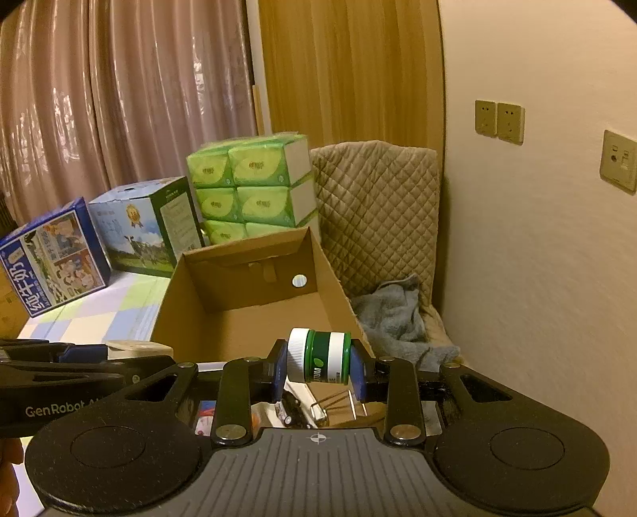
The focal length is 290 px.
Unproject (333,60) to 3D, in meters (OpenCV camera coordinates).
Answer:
(0.042, -0.543, 0.610)

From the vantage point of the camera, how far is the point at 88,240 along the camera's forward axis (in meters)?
0.559

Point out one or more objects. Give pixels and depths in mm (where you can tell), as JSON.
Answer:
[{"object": "grey towel", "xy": [398, 318], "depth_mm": 796}, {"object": "blue box", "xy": [51, 259]}, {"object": "quilted chair", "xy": [378, 206], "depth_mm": 782}, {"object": "metal clip", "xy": [319, 415], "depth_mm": 324}, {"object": "small green-and-white bottle", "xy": [321, 355], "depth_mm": 127}]

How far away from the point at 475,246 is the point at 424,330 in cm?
28.4

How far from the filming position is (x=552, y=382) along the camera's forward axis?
0.511m

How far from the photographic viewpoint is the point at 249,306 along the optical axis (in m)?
0.520

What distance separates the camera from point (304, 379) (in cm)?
12.5

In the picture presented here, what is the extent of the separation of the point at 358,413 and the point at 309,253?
0.266m

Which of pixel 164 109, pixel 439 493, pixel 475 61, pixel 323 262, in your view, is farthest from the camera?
pixel 164 109

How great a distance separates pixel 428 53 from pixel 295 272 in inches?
28.57

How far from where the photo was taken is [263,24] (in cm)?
52.5

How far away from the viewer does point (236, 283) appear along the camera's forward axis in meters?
0.491

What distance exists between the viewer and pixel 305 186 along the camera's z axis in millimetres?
578

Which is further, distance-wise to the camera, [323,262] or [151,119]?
[151,119]

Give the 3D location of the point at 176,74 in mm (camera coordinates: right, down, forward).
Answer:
(-722, -1032, 1145)

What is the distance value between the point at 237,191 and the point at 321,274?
0.278m

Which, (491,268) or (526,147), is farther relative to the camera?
(491,268)

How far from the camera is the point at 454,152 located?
2.504 feet
